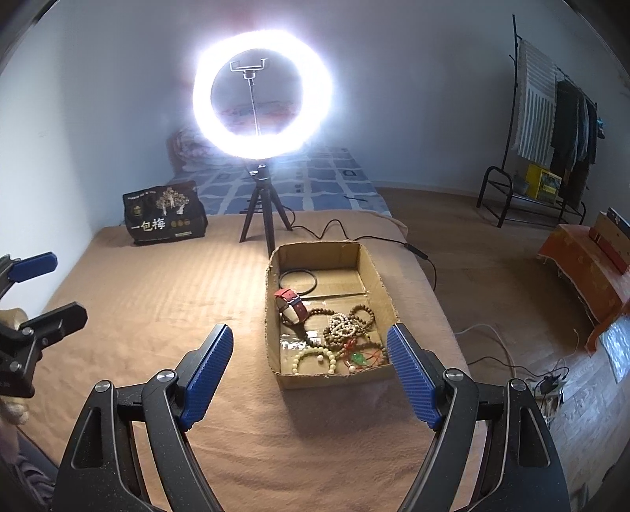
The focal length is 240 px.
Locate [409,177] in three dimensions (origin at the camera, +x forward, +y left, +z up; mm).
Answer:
(1720, -789, 664)

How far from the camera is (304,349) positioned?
334 mm

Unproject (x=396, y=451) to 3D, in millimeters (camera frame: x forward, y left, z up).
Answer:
(217, -107, -234)

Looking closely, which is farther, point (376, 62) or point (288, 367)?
point (376, 62)

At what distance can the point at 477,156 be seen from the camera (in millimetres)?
1529

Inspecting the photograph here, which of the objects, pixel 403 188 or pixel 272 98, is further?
pixel 403 188

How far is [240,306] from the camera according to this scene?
1.366ft

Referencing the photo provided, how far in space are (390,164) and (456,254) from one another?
0.921 m

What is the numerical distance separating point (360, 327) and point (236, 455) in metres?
0.259

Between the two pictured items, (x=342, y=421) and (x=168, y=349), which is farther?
(x=168, y=349)

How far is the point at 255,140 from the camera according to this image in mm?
419

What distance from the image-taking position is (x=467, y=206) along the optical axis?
156.8 centimetres

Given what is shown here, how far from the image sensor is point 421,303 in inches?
16.71

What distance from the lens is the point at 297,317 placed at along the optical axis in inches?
14.93

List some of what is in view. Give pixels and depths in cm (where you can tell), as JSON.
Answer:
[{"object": "red-strapped watch", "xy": [292, 303], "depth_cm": 34.8}, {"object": "cream bead bracelet", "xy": [315, 360]}, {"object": "green pendant", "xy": [358, 358], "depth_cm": 32.0}, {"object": "thin dark bangle", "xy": [298, 281]}, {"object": "cardboard box", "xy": [375, 277], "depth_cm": 39.6}]

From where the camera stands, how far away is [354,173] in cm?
105.9

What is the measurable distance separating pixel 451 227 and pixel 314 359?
1.362 metres

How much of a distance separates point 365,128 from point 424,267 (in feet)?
3.605
